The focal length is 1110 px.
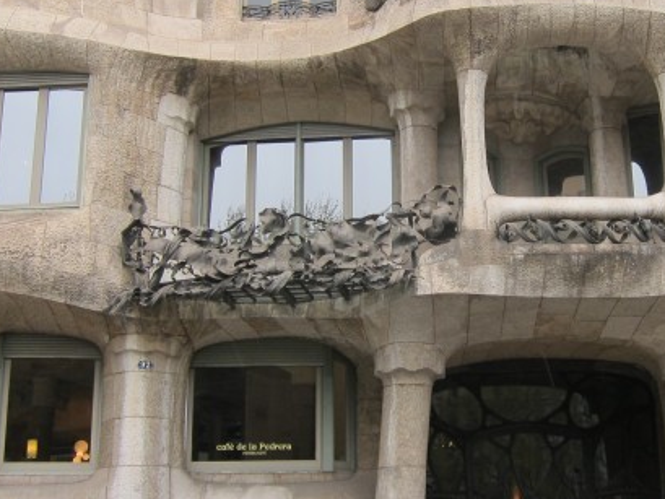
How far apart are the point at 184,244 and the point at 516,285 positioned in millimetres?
5032

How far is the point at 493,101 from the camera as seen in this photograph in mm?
18818

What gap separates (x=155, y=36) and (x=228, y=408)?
245 inches

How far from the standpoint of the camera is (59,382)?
1824cm

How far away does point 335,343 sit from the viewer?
58.4 ft

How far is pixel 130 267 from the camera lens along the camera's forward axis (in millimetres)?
17224

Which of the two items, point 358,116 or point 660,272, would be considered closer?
point 660,272

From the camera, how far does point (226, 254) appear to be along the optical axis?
1675cm

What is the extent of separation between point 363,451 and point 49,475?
4874 mm

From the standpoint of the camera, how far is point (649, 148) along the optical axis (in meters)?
18.9

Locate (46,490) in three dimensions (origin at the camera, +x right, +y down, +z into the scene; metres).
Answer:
(-4.28, 3.62, 17.31)

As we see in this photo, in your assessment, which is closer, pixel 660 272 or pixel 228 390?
pixel 660 272

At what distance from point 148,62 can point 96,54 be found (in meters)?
0.82

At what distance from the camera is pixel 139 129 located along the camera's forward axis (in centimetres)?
1824

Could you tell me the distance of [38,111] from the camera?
18.1 metres

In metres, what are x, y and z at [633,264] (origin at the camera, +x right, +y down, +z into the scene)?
(4.30, 0.21, 15.54)

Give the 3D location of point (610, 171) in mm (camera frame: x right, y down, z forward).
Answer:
(4659, -1310, 18213)

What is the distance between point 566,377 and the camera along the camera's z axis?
64.8 feet

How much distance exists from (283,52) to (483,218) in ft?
15.9

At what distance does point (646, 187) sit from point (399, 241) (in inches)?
208
